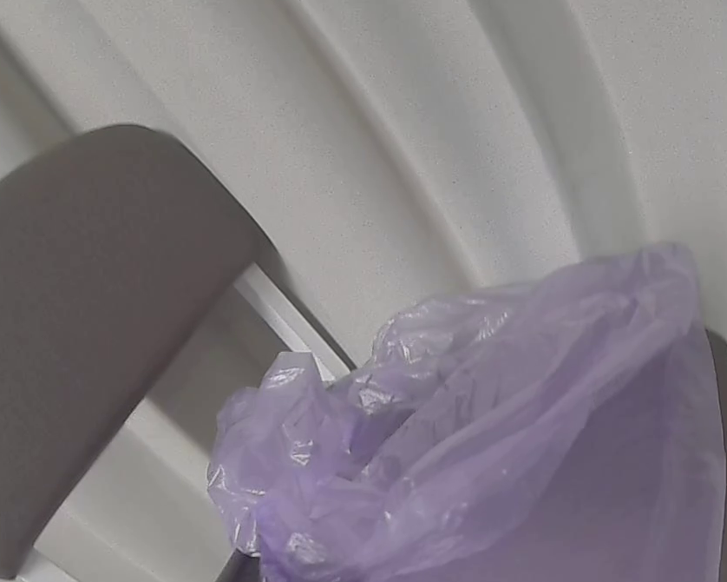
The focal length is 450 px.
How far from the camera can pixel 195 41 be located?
13.26 inches

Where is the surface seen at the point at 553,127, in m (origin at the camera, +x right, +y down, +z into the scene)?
(0.149, -0.124, 0.331)

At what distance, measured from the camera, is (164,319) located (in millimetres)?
357

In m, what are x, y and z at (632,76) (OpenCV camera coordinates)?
(0.255, -0.196, 0.375)

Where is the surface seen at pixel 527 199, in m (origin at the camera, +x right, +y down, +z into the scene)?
(0.132, -0.072, 0.355)

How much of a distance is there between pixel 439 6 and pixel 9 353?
1.263ft

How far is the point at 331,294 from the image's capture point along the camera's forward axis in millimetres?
478

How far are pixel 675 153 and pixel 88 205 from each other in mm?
544

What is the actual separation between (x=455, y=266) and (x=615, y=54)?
258mm

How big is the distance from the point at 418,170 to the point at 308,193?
10.6cm

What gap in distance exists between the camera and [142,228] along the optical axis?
0.357 meters

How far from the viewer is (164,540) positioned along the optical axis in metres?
0.559

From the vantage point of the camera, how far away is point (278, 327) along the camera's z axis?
0.506 m

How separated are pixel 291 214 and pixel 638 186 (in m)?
0.361

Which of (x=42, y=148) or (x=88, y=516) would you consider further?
(x=88, y=516)

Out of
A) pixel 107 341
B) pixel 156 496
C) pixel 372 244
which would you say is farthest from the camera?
pixel 156 496

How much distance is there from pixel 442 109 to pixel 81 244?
31.0 centimetres

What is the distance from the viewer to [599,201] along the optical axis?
1.258 ft

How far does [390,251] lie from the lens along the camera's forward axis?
44.9 centimetres

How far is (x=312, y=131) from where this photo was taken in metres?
0.390

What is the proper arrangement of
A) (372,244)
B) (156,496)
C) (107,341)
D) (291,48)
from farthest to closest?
(156,496)
(372,244)
(291,48)
(107,341)

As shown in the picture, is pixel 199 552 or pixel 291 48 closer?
pixel 291 48

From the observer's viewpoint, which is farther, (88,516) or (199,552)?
(199,552)
